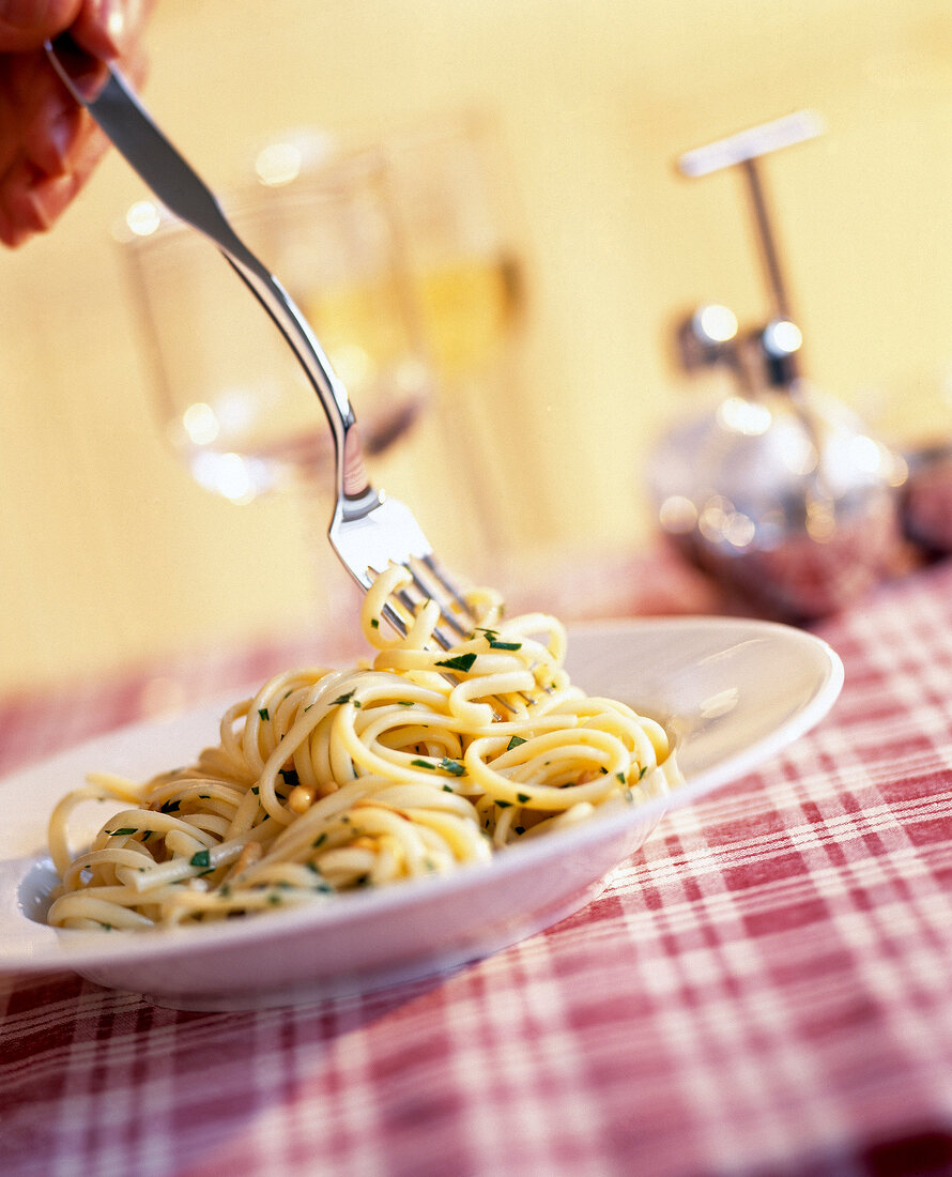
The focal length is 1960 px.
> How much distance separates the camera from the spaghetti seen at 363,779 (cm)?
41.6 centimeters
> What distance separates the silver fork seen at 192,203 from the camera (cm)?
48.6 centimeters
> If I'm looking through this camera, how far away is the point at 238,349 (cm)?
68.9 centimeters
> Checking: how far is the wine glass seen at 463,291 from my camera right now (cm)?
81.3 centimeters
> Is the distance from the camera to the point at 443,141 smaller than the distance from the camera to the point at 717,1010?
no
